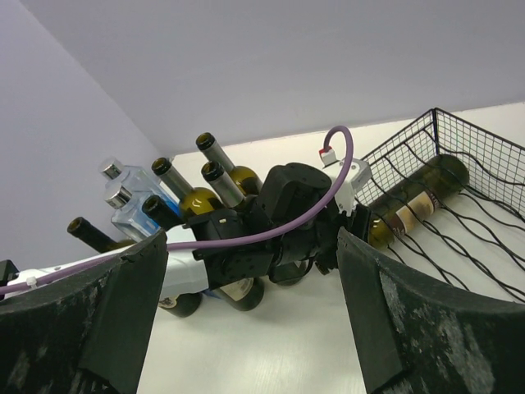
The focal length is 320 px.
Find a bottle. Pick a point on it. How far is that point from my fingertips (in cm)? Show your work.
Where the fingertips would meet: pixel (251, 241), depth ≈ 14.9 cm
Bottle: pixel (444, 176), depth ≈ 51.4 cm
Forward = object depth - fingertip depth = 51.4 - 14.9 = 36.5 cm
Right of the fingertips ≈ 29.4 cm
Down from the fingertips ≈ -5.6 cm
Straight-line distance = sqrt(forward^2 + right^2 + down^2) = sqrt(36.5^2 + 29.4^2 + (-5.6)^2) = 47.2 cm
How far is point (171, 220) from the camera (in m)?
0.44
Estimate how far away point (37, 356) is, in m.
0.07
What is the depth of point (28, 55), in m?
0.76
